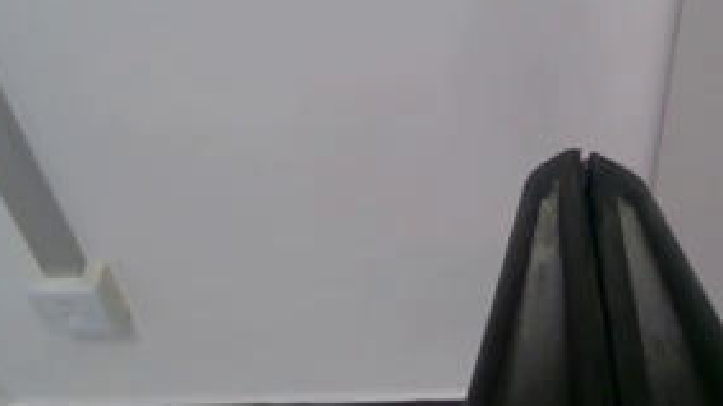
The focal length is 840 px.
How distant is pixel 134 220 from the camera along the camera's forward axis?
2.571ft

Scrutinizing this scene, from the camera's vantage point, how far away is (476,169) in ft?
2.302

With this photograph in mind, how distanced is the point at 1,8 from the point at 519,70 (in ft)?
1.217

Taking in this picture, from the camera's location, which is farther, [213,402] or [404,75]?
[213,402]

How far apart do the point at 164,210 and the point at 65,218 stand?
0.088m

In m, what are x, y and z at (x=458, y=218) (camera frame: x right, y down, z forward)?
(0.088, 0.013, 0.742)

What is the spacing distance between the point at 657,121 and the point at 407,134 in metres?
0.202

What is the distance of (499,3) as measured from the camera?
0.594 metres

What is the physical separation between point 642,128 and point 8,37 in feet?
1.573

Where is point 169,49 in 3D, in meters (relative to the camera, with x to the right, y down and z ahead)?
(-0.136, -0.113, 0.655)

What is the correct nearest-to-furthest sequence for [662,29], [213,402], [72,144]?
1. [662,29]
2. [72,144]
3. [213,402]

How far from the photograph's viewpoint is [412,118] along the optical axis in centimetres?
67.3

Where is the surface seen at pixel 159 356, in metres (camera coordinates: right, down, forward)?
(-0.203, 0.159, 0.921)

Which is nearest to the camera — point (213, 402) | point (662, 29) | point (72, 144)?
point (662, 29)

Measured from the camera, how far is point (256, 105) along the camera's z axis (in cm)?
68.1

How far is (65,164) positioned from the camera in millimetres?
745

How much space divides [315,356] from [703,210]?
1.613 feet

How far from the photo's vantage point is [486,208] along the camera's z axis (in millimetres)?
731

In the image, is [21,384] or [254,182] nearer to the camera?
[254,182]

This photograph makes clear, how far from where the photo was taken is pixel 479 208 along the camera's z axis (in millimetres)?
732

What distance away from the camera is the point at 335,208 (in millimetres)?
750

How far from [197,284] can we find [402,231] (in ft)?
0.689
